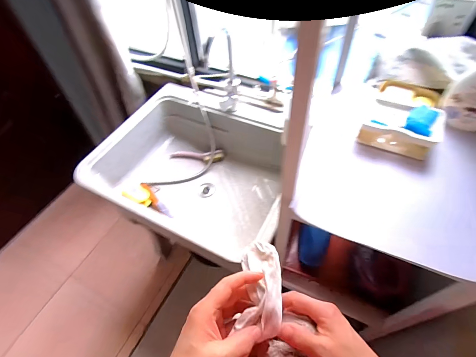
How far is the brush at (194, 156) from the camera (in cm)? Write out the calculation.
Edges: (170, 158), (225, 155)
True size across the view ~ 22.6 cm
Apparent size = sqrt((225 - 170)**2 + (158 - 155)**2) = 55 px
Focal length ~ 260 px
Depth = focal length * true size / apparent size = 260 * 22.6 / 55 = 106.8 cm
